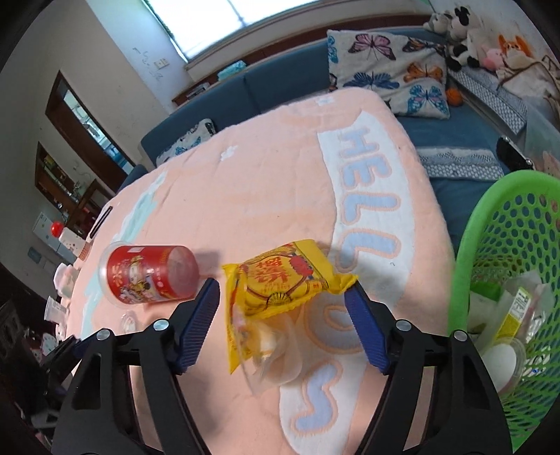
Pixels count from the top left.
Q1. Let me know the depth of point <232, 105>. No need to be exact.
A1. 110 cm

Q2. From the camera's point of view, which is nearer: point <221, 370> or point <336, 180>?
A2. point <221, 370>

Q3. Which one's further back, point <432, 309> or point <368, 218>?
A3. point <368, 218>

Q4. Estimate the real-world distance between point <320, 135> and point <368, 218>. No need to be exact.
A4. 17 cm

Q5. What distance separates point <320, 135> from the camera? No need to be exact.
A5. 29 cm

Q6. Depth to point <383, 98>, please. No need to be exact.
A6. 72 cm

